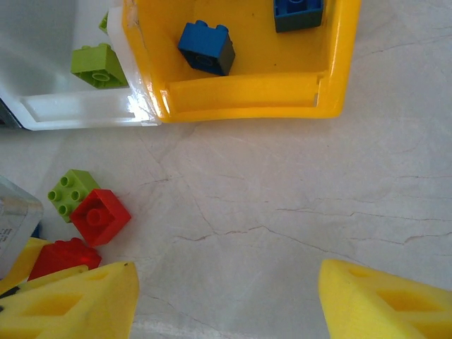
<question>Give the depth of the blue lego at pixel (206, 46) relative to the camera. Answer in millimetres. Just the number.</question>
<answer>185</answer>
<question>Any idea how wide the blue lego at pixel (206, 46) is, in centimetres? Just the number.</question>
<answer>4.1</answer>
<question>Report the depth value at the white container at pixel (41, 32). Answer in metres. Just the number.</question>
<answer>0.227</answer>
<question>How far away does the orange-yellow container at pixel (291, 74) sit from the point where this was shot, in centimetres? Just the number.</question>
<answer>15.9</answer>
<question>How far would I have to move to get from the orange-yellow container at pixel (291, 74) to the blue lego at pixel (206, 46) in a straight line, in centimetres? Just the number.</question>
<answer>6.3</answer>
